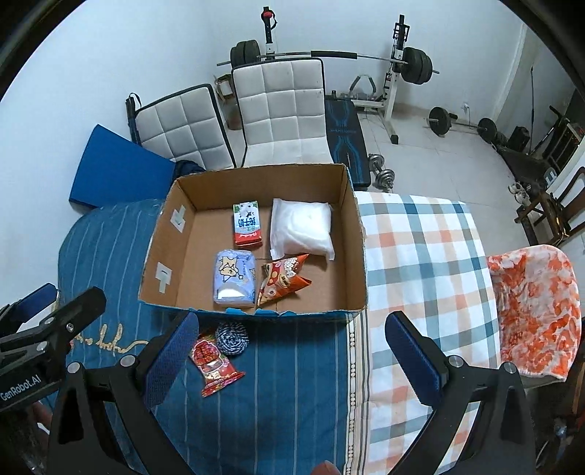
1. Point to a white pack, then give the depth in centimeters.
304,228, 37.7 centimeters
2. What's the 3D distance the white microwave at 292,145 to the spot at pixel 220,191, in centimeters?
Not in this picture
